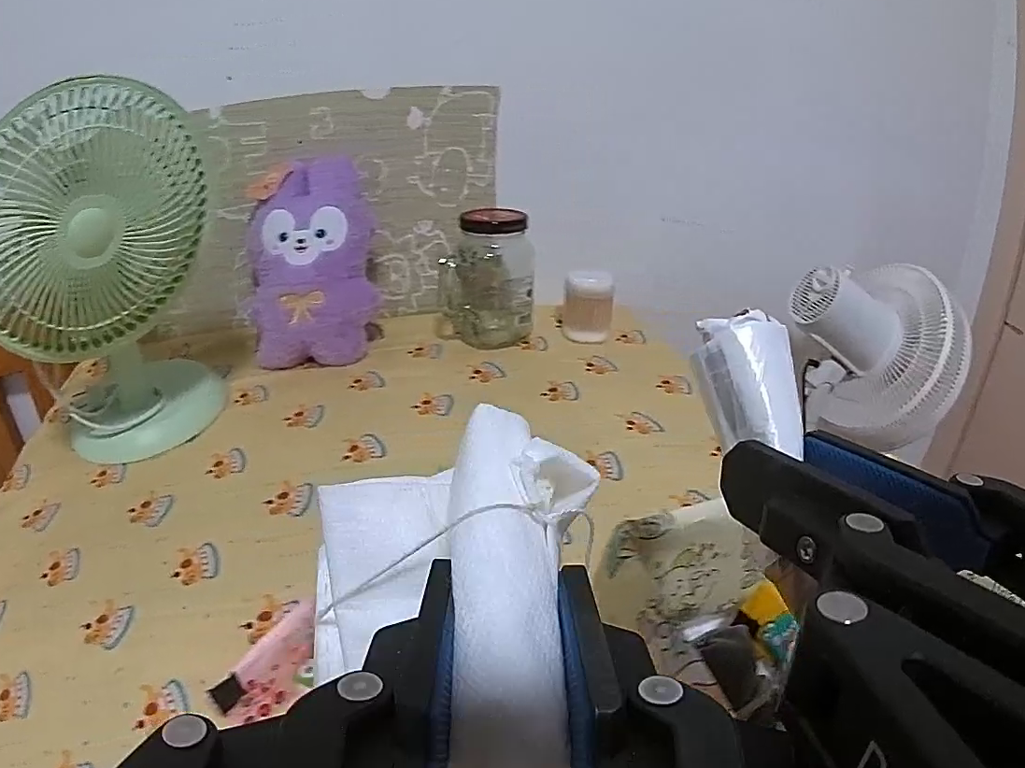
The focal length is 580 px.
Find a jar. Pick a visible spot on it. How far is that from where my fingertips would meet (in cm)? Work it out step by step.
Where the fingertips would meet: at (502, 579), depth ≈ 13.1 cm
Jar: at (488, 267), depth ≈ 57.2 cm
Ahead = object depth - fingertip depth = 57.2 - 13.1 = 44.1 cm
Right of the fingertips ≈ -1.5 cm
Down from the fingertips ≈ -20.0 cm
Total distance = sqrt(ahead^2 + right^2 + down^2) = sqrt(44.1^2 + (-1.5)^2 + (-20.0)^2) = 48.4 cm
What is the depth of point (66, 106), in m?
0.255
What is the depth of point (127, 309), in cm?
35.9
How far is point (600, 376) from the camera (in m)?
0.568
